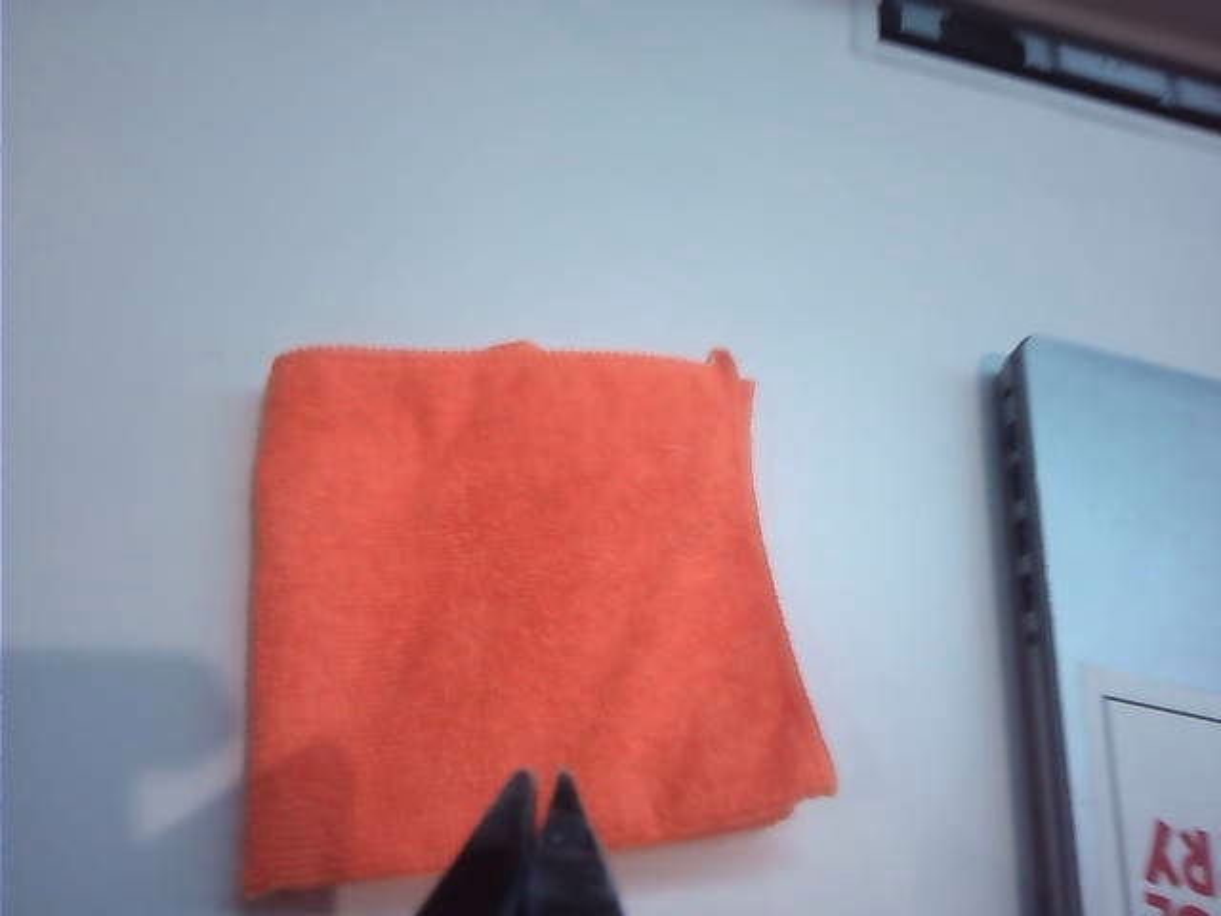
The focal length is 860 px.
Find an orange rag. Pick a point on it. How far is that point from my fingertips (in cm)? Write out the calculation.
Where the fingertips would meet: at (541, 807), depth ≈ 9.5 cm
Orange rag: at (510, 562), depth ≈ 25.0 cm
Ahead = object depth - fingertip depth = 25.0 - 9.5 = 15.5 cm
Right of the fingertips ≈ -2.4 cm
Down from the fingertips ≈ -0.9 cm
Distance = √(ahead² + right² + down²) = √(15.5² + (-2.4)² + (-0.9)²) = 15.7 cm
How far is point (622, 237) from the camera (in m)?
0.35
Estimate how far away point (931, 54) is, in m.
0.45
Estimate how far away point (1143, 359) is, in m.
0.34
